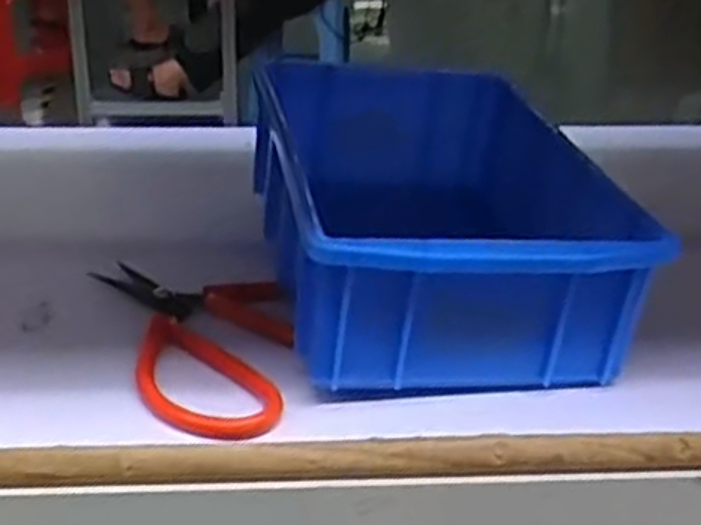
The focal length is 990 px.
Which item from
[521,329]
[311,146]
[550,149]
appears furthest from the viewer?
[311,146]

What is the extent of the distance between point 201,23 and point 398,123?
8.015 ft

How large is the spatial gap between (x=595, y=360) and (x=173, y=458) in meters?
0.159

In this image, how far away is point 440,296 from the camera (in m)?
0.343

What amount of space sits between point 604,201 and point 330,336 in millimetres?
130

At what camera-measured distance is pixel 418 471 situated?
13.81 inches

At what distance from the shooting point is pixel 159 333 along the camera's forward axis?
391mm

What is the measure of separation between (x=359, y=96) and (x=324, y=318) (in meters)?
0.185

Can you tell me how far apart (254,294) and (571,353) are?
0.133m

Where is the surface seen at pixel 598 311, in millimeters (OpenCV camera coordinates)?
(89, 18, 360)

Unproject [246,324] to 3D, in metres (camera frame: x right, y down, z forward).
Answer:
(-0.043, 0.026, 0.407)

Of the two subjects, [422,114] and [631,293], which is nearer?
[631,293]

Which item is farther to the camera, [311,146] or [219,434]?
[311,146]

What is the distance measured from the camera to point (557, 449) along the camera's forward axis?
0.354 metres

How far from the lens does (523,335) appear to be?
0.363 metres

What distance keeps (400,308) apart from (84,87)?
2673 mm

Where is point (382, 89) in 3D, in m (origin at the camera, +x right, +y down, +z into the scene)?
(0.016, -0.087, 0.497)

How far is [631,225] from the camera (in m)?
0.372

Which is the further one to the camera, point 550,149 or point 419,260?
point 550,149

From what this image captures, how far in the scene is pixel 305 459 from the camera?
345mm

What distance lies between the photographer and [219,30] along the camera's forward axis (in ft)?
9.205

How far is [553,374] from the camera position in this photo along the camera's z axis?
371mm

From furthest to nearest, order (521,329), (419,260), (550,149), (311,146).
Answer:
1. (311,146)
2. (550,149)
3. (521,329)
4. (419,260)
